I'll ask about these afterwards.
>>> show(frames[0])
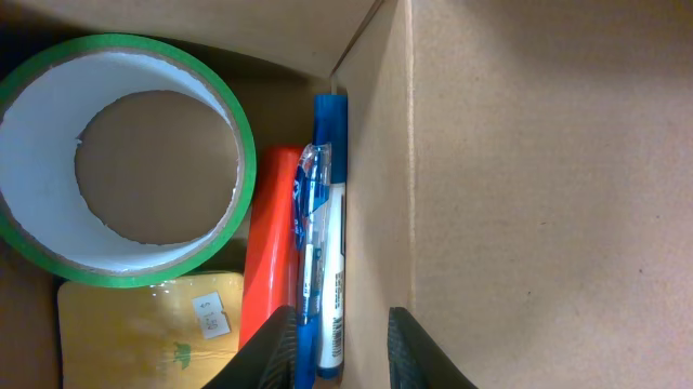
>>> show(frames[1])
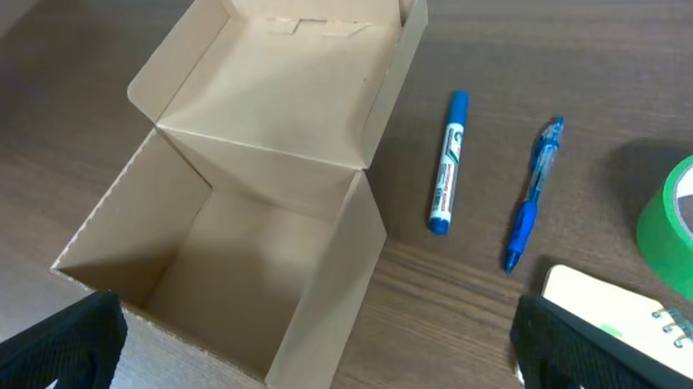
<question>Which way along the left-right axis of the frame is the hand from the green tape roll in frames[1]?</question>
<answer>left</answer>
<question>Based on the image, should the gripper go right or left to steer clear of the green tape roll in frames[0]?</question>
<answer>right</answer>
